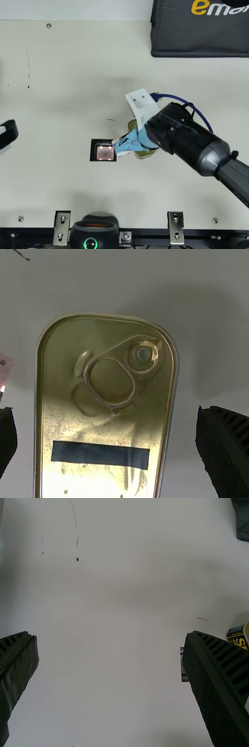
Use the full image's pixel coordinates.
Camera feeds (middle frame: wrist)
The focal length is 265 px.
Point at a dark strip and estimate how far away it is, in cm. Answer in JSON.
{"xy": [99, 454], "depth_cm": 11.5}
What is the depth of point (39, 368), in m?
0.11
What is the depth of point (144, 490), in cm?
11.8
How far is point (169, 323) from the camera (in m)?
0.15
